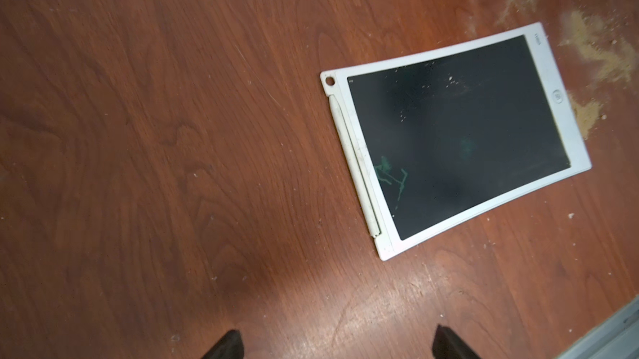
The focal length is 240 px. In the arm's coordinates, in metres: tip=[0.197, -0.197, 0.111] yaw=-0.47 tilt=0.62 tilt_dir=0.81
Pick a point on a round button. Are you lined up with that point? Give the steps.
Round button: at (558, 97)
Spot straight below the gripper: (315, 284)
Offset right in the image ≈ 0.254 m
Offset up in the image ≈ 0.172 m
Image right, in the arm's axes = (cos(yaw), sin(yaw)) = (cos(-0.47), sin(-0.47)) = (0.892, -0.453)
Image up, in the arm's axes = (-sin(yaw), cos(yaw)) = (0.453, 0.892)
Move = offset right × image right + offset up × image up = 0.254 × (0.892, -0.453) + 0.172 × (0.453, 0.892) = (0.304, 0.038) m
New position = tip + move = (0.197, -0.197) + (0.304, 0.038) = (0.501, -0.159) m
Length of the move = √(0.304² + 0.038²) = 0.306 m
Lined up (within 0.02 m)? 0.306 ≥ 0.02, so no
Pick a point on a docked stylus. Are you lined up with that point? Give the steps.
Docked stylus: at (353, 164)
Spot straight below the gripper: (315, 284)
Offset right in the image ≈ 0.031 m
Offset up in the image ≈ 0.092 m
Image right, in the arm's axes = (cos(yaw), sin(yaw)) = (cos(-0.47), sin(-0.47)) = (0.892, -0.453)
Image up, in the arm's axes = (-sin(yaw), cos(yaw)) = (0.453, 0.892)
Move = offset right × image right + offset up × image up = 0.031 × (0.892, -0.453) + 0.092 × (0.453, 0.892) = (0.069, 0.068) m
New position = tip + move = (0.197, -0.197) + (0.069, 0.068) = (0.266, -0.129) m
Length of the move = √(0.069² + 0.068²) = 0.097 m
Lined up (within 0.02 m)? 0.097 ≥ 0.02, so no
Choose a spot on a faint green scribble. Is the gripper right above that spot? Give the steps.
Faint green scribble: at (386, 176)
Spot straight below the gripper: (315, 284)
Offset right in the image ≈ 0.060 m
Offset up in the image ≈ 0.083 m
Image right, in the arm's axes = (cos(yaw), sin(yaw)) = (cos(-0.47), sin(-0.47)) = (0.892, -0.453)
Image up, in the arm's axes = (-sin(yaw), cos(yaw)) = (0.453, 0.892)
Move = offset right × image right + offset up × image up = 0.060 × (0.892, -0.453) + 0.083 × (0.453, 0.892) = (0.091, 0.047) m
New position = tip + move = (0.197, -0.197) + (0.091, 0.047) = (0.288, -0.150) m
Length of the move = √(0.091² + 0.047²) = 0.102 m
Lined up (within 0.02 m)? 0.102 ≥ 0.02, so no
